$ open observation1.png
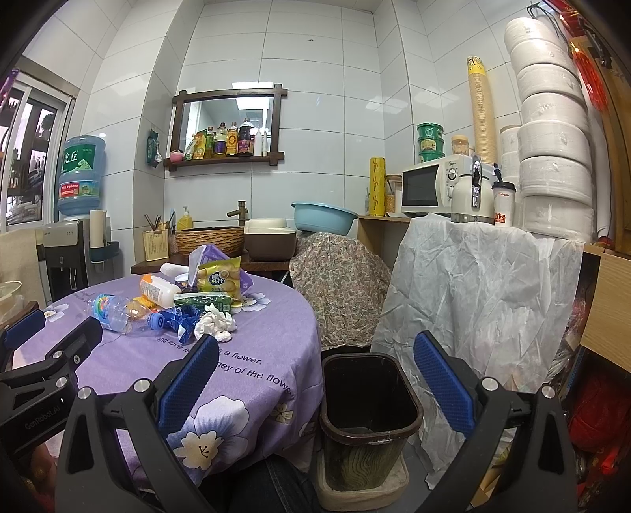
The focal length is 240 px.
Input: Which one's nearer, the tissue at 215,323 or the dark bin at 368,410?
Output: The tissue, by the look of it.
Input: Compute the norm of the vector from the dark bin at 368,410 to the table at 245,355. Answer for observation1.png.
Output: Approximately 513 mm.
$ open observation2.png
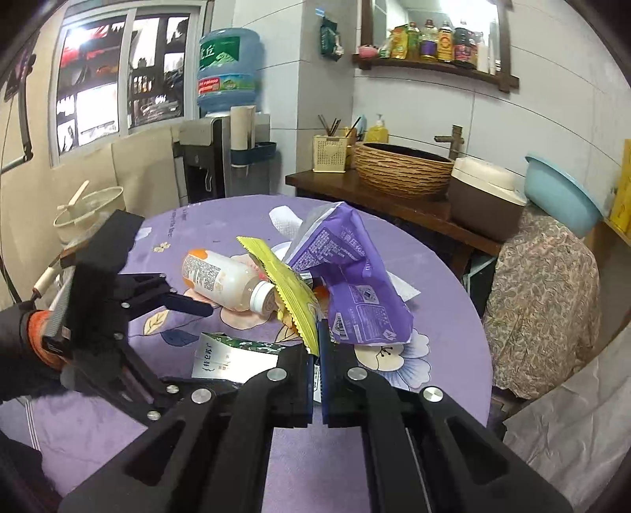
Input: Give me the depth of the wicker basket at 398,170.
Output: Its depth is about 665 mm.
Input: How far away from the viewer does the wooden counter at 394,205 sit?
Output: It's roughly 679 mm from the lens.
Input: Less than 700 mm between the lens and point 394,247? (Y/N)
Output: Y
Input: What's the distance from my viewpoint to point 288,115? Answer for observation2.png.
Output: Depth: 838 mm.
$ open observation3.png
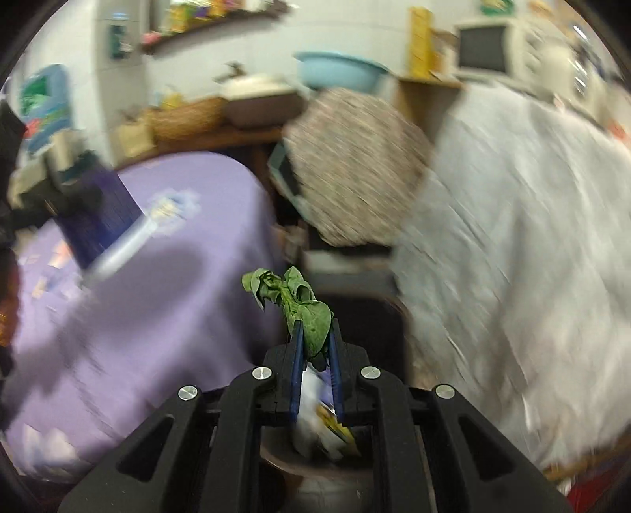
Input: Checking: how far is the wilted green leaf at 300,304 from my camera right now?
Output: Somewhere near 130 mm.
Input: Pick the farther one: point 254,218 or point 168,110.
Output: point 168,110
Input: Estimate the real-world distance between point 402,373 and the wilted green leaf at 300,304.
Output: About 272 mm apart.
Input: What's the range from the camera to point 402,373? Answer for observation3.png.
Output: Around 319 mm.
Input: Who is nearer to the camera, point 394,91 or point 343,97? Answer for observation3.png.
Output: Point 343,97, it seems.
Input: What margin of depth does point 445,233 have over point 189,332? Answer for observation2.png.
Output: I'd say 345 mm.
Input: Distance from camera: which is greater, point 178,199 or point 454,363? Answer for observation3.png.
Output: It would be point 454,363.
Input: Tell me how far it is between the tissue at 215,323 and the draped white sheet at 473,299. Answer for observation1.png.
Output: approx 635 mm
